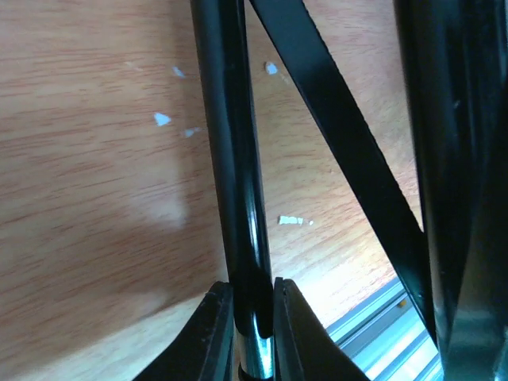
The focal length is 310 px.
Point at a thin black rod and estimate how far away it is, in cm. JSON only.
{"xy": [219, 19], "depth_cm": 7.6}
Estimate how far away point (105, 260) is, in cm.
8.2
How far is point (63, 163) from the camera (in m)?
0.074
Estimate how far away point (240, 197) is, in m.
0.085
